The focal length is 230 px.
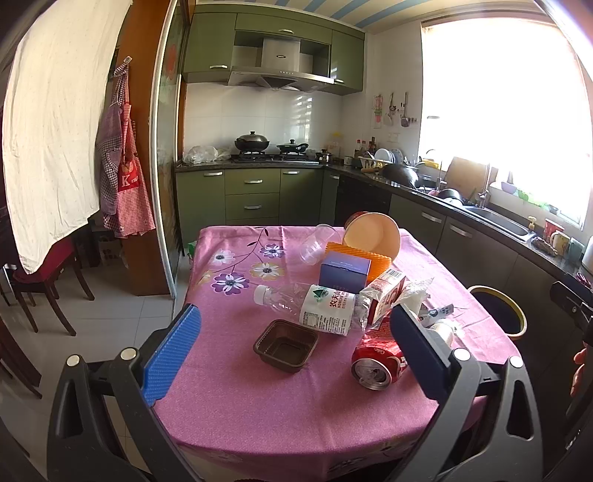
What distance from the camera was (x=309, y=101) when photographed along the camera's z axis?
85.21 inches

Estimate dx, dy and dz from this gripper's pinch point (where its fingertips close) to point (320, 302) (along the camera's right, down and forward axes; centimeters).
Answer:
(3.5, 4.8, 17.6)

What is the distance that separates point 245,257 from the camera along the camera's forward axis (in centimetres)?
51.8

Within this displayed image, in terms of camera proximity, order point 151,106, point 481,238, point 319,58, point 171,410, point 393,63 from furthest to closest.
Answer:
point 319,58
point 393,63
point 151,106
point 481,238
point 171,410

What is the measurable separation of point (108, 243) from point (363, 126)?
2.73 m

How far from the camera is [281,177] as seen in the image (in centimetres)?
187.9

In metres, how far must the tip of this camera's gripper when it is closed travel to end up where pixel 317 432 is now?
0.18

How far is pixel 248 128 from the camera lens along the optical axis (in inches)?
81.35

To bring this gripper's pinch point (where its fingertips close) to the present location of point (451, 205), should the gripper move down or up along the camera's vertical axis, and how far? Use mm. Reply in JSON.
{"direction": "up", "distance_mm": 213}

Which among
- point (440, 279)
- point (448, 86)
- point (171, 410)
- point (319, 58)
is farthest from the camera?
point (319, 58)

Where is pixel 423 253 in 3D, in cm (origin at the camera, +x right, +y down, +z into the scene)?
(37.5, 3.1, 58.7)

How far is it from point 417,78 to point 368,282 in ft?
6.37

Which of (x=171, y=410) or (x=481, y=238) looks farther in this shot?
(x=481, y=238)

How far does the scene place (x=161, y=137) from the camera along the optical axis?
3.832 ft

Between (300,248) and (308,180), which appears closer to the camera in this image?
(300,248)

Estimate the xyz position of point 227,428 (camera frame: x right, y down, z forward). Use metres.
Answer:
(-0.072, 0.197, 0.174)

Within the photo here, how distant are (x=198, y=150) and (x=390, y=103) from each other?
1.83 m

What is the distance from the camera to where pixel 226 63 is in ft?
4.71

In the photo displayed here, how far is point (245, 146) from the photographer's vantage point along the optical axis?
1.88 m

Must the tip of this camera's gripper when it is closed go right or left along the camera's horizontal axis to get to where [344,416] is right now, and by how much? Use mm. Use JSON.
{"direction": "right", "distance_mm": 56}

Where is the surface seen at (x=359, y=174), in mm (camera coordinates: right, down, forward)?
(465, -491, 1538)

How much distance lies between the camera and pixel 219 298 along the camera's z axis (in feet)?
1.25

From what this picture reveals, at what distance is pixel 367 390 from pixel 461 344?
20.0 cm

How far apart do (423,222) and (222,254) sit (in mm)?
980

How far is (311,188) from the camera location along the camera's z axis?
6.568 feet

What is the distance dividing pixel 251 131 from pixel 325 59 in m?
1.09
